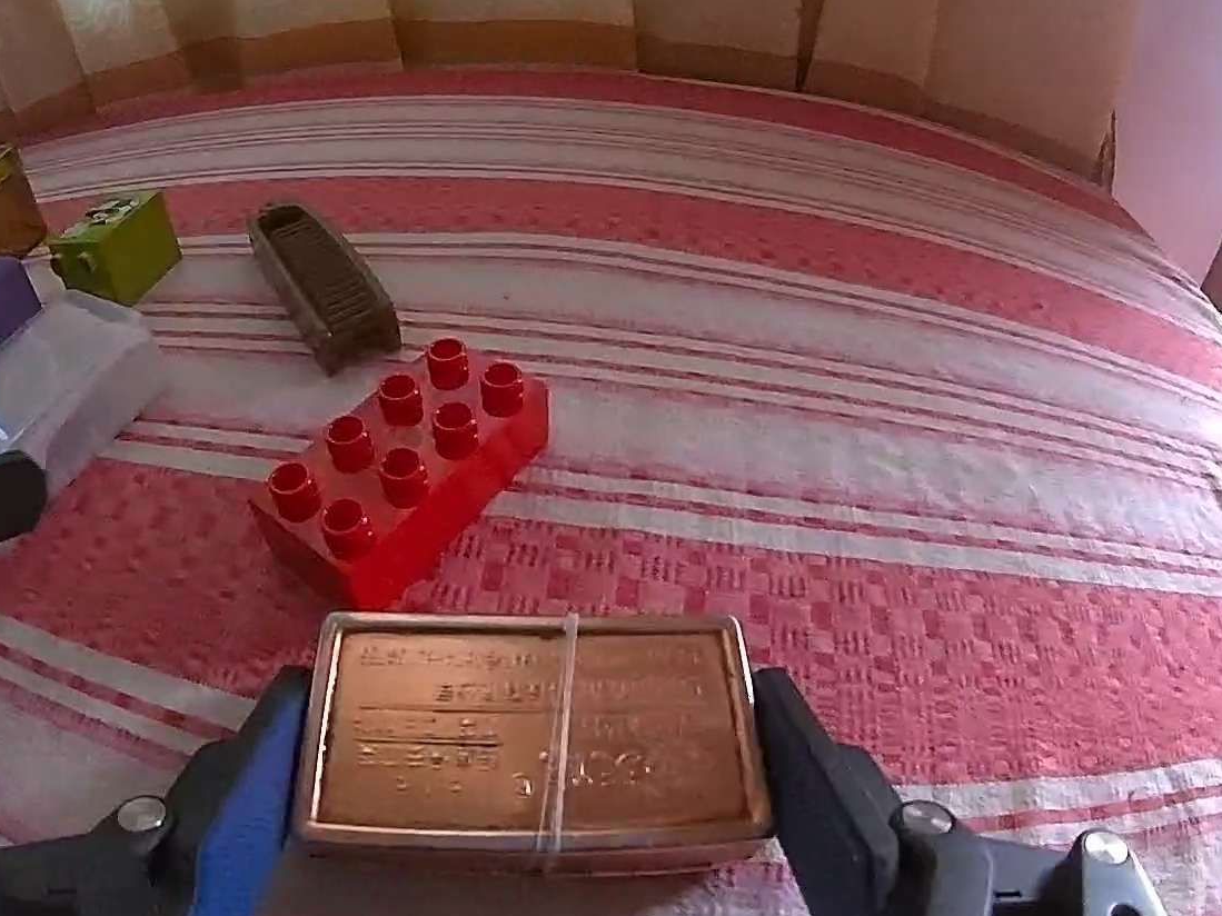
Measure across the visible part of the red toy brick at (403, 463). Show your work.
Actual span ≈ 3.4 cm
Edge pixels: (350, 412), (467, 524)
Apparent span = √((467 − 350)² + (524 − 412)²) = 162 px
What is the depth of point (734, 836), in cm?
8.9
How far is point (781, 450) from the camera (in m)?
0.162
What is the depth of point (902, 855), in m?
0.065
